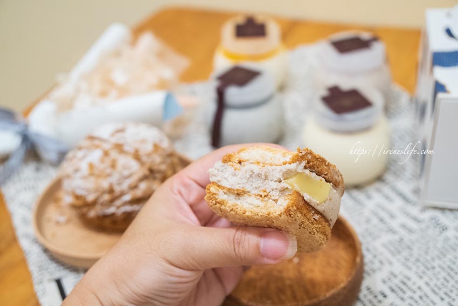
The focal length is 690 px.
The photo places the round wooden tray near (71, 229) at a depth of 518 millimeters.
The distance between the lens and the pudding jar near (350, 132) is 527 millimeters.
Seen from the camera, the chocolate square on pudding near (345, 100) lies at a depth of 532 millimeters.
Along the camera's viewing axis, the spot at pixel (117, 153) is 507 millimeters out.
